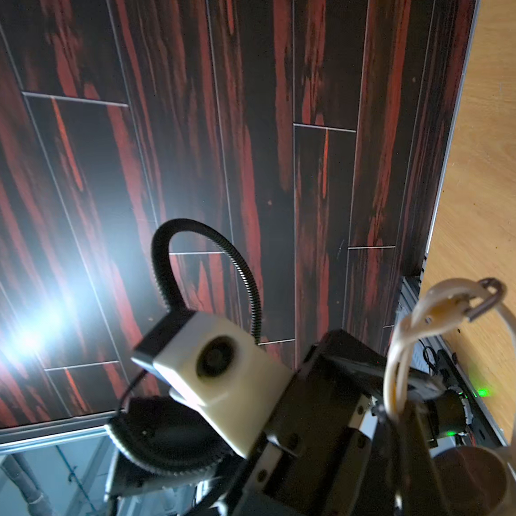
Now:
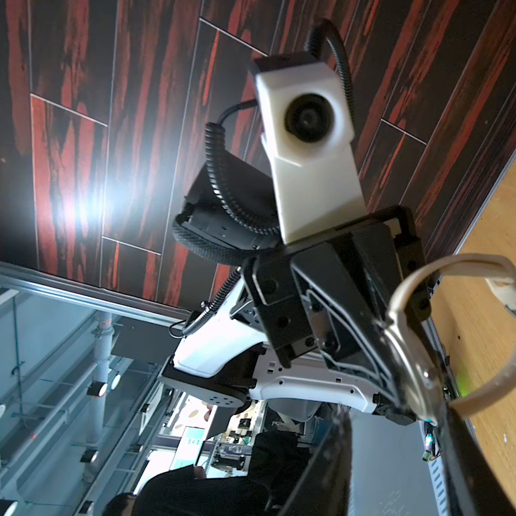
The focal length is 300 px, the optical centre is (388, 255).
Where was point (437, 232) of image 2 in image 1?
[403, 220]
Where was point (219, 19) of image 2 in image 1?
[47, 85]
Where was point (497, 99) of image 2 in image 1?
[415, 48]
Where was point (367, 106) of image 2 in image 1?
[271, 117]
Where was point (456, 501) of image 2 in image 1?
on the gripper
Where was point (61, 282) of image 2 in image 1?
[28, 430]
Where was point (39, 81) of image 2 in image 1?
out of view
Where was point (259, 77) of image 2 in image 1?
moved
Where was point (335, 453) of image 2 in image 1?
on the gripper
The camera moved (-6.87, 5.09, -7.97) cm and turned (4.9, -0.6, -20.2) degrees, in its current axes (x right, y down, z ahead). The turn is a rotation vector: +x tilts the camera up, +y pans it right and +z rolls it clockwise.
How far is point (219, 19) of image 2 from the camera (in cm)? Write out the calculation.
Match in image 1: (47, 85)
Lens distortion: small, but non-square pixels can throw off triangulation
Depth by eye ≈ 50.5 cm
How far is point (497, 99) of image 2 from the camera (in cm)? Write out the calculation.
Match in image 1: (415, 48)
Lens distortion: small, but non-square pixels can throw off triangulation
Depth by eye ≈ 61.5 cm
